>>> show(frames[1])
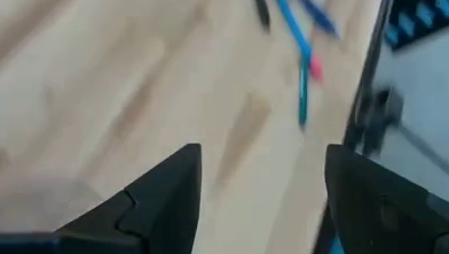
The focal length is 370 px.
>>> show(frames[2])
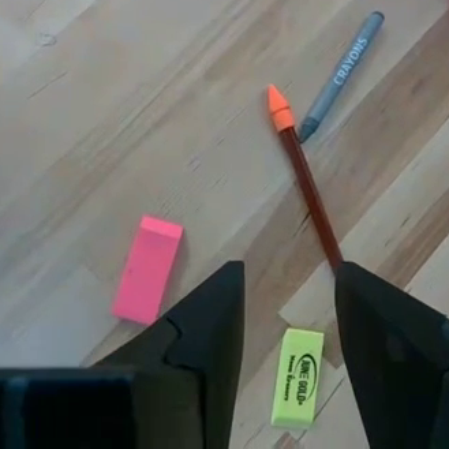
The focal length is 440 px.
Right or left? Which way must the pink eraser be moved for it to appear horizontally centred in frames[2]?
right
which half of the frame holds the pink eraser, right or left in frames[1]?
right
